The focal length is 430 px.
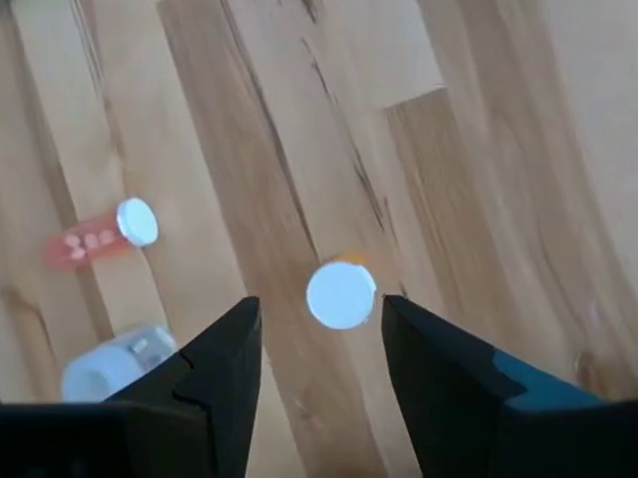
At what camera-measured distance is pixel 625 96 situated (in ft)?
0.703

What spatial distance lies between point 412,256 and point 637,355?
11.7 cm

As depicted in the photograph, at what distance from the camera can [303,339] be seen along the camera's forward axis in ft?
0.785

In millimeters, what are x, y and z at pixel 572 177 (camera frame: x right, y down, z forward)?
(123, -30, 219)

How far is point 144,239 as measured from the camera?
22.7 centimetres

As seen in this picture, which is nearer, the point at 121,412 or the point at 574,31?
the point at 121,412

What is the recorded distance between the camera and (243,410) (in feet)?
0.259

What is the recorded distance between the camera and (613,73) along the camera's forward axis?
21.4cm

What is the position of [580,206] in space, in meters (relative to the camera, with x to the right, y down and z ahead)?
(0.127, -0.016, 0.220)

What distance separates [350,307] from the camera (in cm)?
17.0

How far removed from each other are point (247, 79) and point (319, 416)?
0.191 metres

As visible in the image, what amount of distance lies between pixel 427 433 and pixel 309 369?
16.3 cm

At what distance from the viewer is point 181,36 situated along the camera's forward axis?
0.776 feet

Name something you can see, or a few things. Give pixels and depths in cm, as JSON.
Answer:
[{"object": "upright orange bottle", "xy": [342, 295], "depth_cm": 17.0}]

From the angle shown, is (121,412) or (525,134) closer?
(121,412)

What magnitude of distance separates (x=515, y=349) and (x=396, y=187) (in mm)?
103

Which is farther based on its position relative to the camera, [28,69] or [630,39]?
[28,69]

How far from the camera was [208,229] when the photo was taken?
0.242 metres
